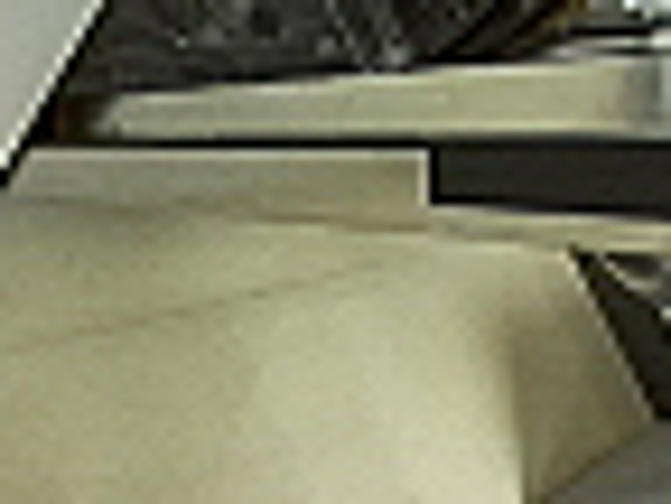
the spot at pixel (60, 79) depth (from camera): 0.74 metres.
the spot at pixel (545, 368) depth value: 1.47 metres.
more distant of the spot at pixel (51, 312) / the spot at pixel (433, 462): The spot at pixel (433, 462).
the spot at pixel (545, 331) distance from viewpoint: 1.52 metres.
